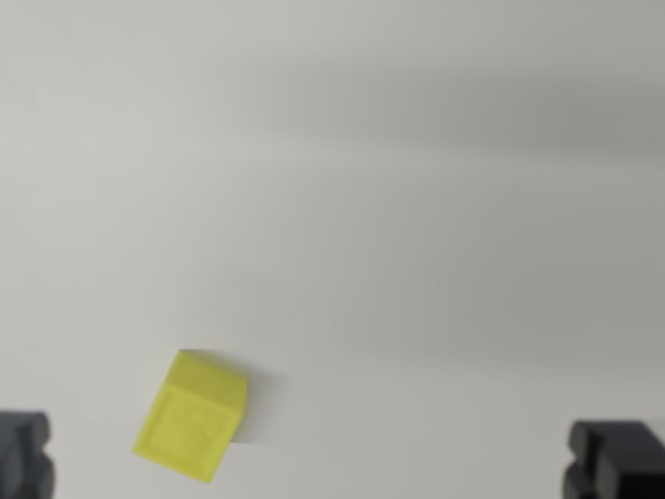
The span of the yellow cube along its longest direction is 0.08 m.
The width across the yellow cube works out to 0.05 m.
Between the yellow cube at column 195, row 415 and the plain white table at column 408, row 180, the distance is 0.21 m.
